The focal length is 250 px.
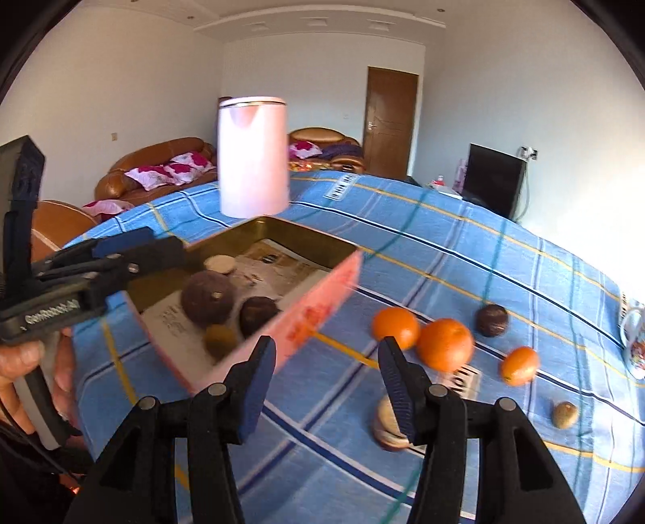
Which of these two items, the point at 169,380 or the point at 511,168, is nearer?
the point at 169,380

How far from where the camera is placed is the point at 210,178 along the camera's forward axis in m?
2.222

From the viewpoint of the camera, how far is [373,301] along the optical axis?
246mm

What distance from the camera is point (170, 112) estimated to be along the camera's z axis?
7.647 feet

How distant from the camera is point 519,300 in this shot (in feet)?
0.833

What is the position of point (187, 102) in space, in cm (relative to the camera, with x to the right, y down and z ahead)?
(-205.8, -261.8, 256.3)

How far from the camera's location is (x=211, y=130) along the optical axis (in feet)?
10.950

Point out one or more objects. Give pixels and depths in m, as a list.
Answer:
- dark round fruit (490, 321): 0.202 m

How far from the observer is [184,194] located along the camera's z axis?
435 mm

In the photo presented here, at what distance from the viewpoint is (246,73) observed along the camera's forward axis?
9.928ft

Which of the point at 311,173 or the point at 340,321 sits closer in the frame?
the point at 340,321

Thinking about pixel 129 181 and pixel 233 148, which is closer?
pixel 233 148

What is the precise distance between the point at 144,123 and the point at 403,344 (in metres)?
3.493

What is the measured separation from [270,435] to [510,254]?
0.390 meters

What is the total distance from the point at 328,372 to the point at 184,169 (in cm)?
274.4

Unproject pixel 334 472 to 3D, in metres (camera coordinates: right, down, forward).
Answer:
(0.005, 0.115, 0.114)

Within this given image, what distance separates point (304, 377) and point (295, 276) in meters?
0.128

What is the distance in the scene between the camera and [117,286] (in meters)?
0.094
